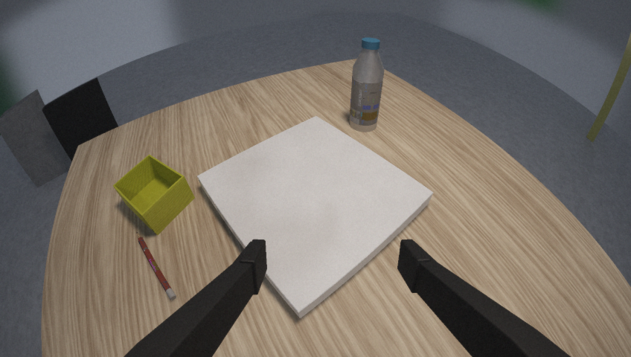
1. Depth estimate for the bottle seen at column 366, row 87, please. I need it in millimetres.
417
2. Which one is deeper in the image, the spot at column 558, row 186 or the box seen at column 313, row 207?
spot at column 558, row 186
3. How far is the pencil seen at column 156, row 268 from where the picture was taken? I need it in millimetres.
280
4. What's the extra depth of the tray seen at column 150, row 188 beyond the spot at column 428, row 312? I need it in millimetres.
135
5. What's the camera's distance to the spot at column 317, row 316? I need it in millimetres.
256
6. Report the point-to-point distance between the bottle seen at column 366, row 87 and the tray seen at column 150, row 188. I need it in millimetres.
405
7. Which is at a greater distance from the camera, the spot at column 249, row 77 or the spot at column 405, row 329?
spot at column 249, row 77
